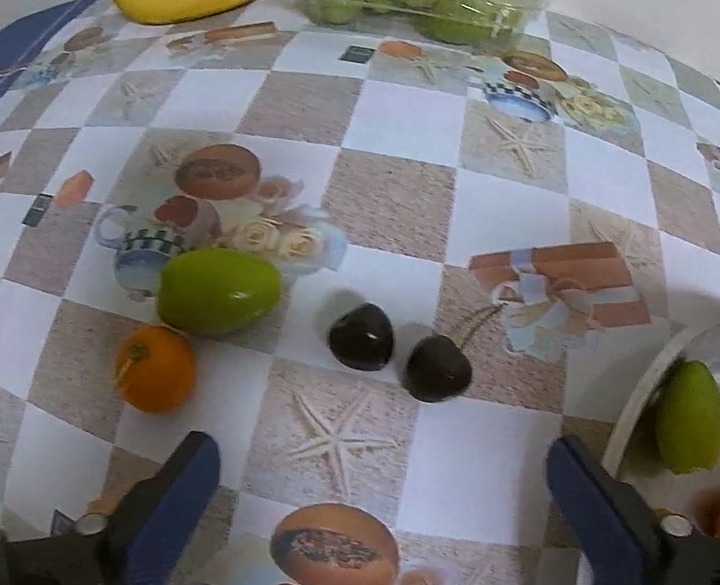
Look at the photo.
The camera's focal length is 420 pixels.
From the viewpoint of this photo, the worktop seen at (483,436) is 167 millimetres away.
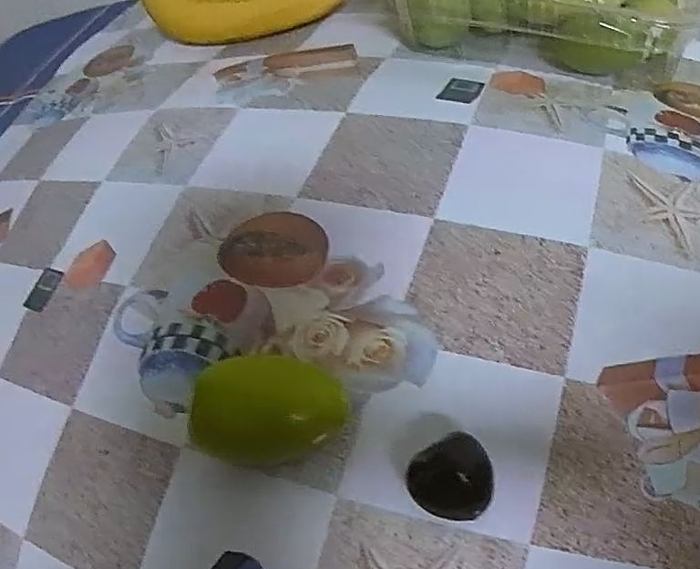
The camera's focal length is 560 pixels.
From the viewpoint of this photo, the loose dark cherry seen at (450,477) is 155 millimetres away.
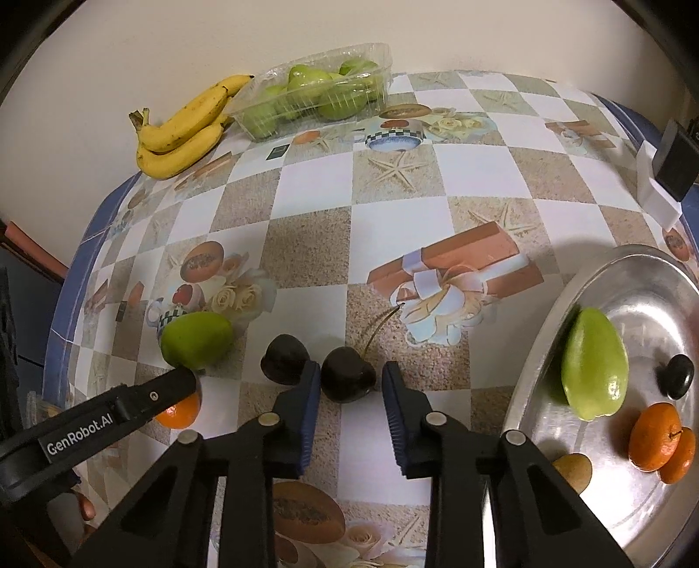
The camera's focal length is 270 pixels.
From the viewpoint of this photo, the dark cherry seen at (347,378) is 120 millimetres away.
